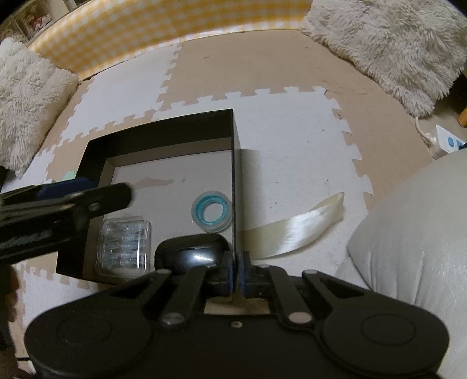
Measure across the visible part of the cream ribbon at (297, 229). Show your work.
Actual size: about 3.2 cm
Edges: (292, 216), (304, 246)
Apparent size = sqrt((304 - 292)^2 + (246 - 216)^2) = 32 px
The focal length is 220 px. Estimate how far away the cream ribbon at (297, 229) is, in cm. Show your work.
Depth = focal length * actual size / apparent size = 220 * 3.2 / 32 = 22.0 cm
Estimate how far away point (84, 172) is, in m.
0.222
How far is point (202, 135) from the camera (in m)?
0.245
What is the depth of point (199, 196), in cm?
23.5
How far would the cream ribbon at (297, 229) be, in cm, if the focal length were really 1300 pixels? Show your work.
Depth = focal length * actual size / apparent size = 1300 * 3.2 / 32 = 130.0 cm
